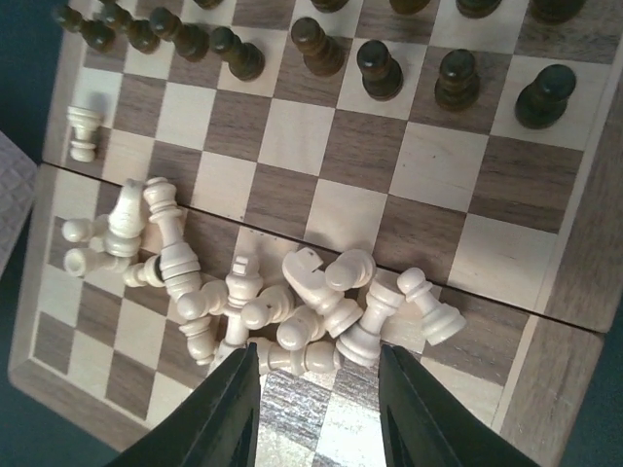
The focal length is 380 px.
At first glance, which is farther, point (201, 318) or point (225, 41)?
point (201, 318)

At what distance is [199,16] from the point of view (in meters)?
0.183

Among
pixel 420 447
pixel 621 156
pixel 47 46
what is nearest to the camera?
pixel 420 447

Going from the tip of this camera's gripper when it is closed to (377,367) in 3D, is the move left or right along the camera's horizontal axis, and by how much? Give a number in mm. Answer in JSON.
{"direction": "right", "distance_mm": 26}

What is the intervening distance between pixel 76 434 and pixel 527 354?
0.280m

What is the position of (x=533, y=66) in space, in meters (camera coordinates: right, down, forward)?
(0.080, -0.060, 0.134)

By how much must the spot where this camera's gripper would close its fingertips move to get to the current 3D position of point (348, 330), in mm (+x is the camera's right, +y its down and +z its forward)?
(13, 3, 51)

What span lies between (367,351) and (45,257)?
0.199m

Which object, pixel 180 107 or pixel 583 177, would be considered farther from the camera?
pixel 180 107

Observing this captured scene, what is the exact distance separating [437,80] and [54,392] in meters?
0.267

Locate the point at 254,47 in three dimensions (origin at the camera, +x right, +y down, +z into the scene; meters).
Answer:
(-0.023, -0.082, 0.166)

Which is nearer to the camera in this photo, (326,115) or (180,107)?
(326,115)

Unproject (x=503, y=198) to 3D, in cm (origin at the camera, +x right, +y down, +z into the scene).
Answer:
(7.1, -1.3, 13.8)

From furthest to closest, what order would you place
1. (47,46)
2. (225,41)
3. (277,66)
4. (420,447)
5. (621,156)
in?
(47,46)
(277,66)
(225,41)
(621,156)
(420,447)

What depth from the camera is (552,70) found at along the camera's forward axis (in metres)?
0.110

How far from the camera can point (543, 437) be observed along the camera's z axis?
0.135 metres

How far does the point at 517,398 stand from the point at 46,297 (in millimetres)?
251

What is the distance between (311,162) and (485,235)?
0.075 m

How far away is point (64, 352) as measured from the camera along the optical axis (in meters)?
0.222

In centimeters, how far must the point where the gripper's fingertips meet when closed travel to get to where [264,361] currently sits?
7.0

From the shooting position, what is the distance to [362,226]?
157 millimetres

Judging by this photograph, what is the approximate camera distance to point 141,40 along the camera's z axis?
0.614ft

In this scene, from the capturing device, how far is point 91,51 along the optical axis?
20.9 centimetres

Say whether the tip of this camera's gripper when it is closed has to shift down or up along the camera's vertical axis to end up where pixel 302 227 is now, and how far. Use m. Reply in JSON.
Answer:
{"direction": "up", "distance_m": 0.037}

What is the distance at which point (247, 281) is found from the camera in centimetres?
16.0

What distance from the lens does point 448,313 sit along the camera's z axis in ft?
0.438

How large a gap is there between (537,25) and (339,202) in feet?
0.312
